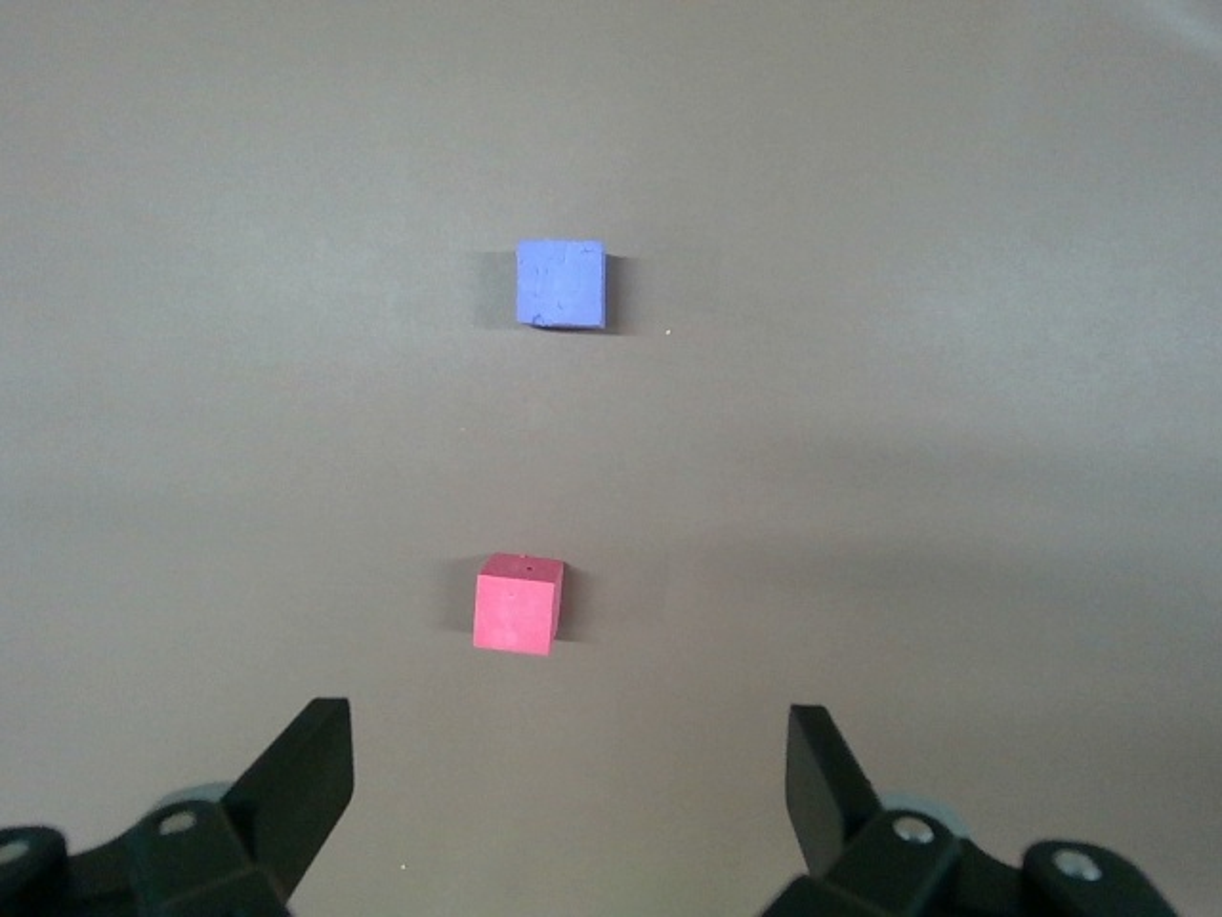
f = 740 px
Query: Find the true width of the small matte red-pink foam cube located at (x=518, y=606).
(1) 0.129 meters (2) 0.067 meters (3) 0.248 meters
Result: (2) 0.067 meters
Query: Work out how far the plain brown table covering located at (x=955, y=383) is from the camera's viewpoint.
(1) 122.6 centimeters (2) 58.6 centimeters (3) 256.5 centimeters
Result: (2) 58.6 centimeters
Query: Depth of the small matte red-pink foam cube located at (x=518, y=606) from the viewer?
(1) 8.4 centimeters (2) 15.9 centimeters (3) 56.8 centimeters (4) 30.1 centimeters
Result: (3) 56.8 centimeters
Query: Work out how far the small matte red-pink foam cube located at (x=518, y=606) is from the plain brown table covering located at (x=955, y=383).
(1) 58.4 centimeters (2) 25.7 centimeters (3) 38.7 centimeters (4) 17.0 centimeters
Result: (3) 38.7 centimeters
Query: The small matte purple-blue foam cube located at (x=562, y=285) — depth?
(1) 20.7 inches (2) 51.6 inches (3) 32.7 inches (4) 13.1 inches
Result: (1) 20.7 inches
